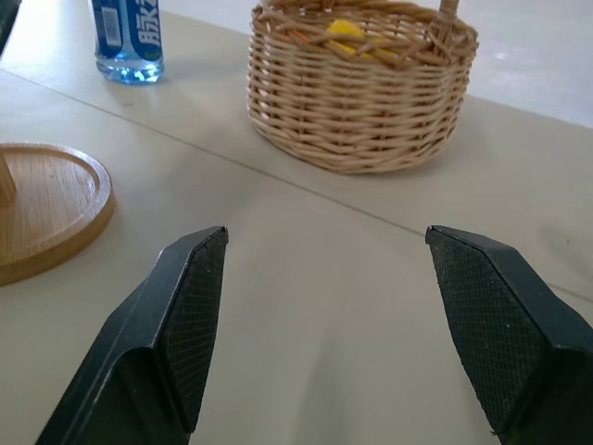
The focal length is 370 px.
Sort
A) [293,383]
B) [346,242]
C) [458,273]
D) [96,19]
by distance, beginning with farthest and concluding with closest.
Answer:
[96,19] → [346,242] → [293,383] → [458,273]

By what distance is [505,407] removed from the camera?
0.065 m

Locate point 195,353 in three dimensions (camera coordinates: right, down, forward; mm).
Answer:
(-19, 25, 70)

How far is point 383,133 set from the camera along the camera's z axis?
28.2cm

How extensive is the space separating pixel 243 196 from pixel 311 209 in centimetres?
5.2

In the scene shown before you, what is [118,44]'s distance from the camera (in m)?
0.375

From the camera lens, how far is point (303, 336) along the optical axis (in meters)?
0.176

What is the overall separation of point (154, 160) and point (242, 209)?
96 millimetres

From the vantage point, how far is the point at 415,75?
26.3cm

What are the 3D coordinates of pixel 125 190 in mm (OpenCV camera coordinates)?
(-121, -23, 264)

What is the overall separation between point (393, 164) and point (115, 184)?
0.217 m

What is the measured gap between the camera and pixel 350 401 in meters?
0.152

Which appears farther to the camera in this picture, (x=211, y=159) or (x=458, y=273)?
(x=211, y=159)

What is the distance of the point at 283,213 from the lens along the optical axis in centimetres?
26.4

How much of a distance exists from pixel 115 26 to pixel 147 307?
0.398 meters

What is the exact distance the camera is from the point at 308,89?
0.891 ft

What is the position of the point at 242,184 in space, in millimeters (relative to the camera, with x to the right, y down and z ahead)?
(-39, -30, 289)

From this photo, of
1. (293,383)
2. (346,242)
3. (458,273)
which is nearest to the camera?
(458,273)

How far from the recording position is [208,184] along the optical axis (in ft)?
0.925

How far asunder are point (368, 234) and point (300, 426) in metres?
0.143

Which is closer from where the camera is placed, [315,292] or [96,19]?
[315,292]

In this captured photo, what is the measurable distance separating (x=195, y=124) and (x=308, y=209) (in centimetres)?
16.8

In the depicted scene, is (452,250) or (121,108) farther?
(121,108)
